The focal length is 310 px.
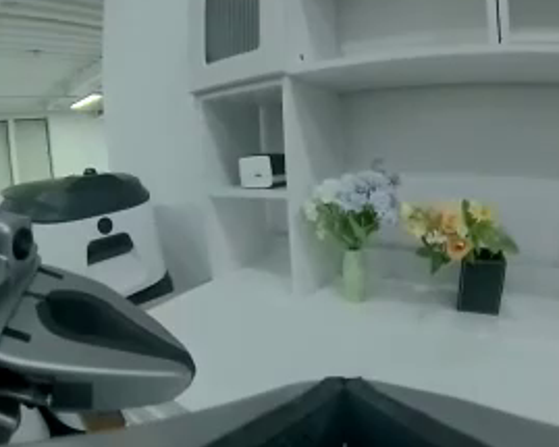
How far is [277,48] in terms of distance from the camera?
605mm

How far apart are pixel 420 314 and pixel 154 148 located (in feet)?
4.265

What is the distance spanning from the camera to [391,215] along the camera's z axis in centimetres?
56.4

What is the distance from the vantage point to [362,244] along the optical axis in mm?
670

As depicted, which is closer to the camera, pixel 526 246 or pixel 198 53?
pixel 526 246

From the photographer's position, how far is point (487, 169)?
622 mm

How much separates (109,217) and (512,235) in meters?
1.182

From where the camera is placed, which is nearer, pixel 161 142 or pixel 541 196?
pixel 541 196

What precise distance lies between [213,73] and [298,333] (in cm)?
62.0

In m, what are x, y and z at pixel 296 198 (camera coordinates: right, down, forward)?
(0.036, -0.055, 0.688)

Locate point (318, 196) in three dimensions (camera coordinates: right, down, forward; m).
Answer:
(0.081, -0.057, 0.644)

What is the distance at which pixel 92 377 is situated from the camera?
13.5 cm

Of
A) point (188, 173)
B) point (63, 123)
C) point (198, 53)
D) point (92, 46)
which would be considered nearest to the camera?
point (198, 53)

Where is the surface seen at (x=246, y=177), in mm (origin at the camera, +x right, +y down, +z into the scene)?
(-83, -112, 778)

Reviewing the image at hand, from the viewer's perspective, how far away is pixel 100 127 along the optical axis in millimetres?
5716

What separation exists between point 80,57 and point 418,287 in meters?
4.896

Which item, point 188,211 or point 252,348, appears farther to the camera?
point 188,211

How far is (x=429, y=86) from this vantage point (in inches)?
26.16

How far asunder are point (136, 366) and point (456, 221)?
1.519 feet

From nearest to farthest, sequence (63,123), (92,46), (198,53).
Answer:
(198,53) → (92,46) → (63,123)

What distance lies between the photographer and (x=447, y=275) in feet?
2.327

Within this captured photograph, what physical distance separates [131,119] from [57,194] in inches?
28.72

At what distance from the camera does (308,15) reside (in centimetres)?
65.1
